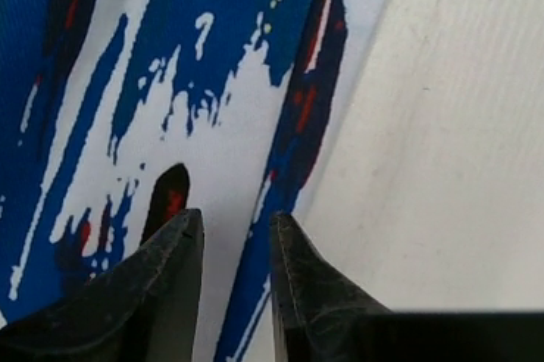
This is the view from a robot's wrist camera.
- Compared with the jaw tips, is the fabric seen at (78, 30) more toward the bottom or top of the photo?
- top
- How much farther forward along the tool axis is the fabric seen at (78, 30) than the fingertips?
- about 1.3 inches
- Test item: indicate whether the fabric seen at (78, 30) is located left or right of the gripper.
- left
